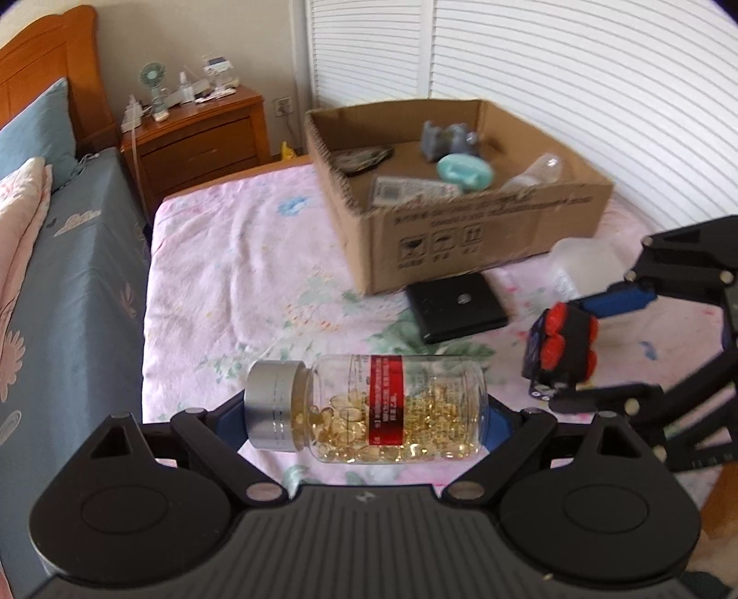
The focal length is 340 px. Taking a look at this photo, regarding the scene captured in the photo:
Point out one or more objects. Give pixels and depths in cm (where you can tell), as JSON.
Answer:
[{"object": "wooden nightstand", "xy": [199, 138], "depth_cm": 88.5}, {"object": "clear capsule bottle", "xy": [392, 410]}, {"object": "grey toy", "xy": [448, 138], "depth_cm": 35.7}, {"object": "teal oval case", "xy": [464, 172], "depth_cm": 31.5}, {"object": "flat black square case", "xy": [455, 309], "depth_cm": 24.0}, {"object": "translucent white container", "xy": [581, 263], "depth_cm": 22.4}]

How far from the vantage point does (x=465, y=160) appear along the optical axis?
0.321m

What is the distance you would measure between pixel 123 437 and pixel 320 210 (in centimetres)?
29.8

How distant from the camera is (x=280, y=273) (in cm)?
28.2

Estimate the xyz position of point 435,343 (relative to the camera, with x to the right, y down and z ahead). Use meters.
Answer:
(0.048, 0.023, 0.232)

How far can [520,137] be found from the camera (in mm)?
355

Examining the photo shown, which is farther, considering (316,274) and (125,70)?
(125,70)

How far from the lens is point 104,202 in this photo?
0.588 m

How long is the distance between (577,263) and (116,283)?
27.21 inches

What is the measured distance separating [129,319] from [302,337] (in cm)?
48.2

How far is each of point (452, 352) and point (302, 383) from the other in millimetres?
133

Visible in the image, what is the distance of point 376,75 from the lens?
90.7 centimetres

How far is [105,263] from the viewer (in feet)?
1.622

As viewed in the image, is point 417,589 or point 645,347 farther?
point 645,347

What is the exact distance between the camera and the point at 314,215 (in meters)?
0.332

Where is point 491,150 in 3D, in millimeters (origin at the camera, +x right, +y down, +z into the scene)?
(170, -215, 408)

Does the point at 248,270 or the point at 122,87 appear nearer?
the point at 248,270

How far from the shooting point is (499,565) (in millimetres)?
40
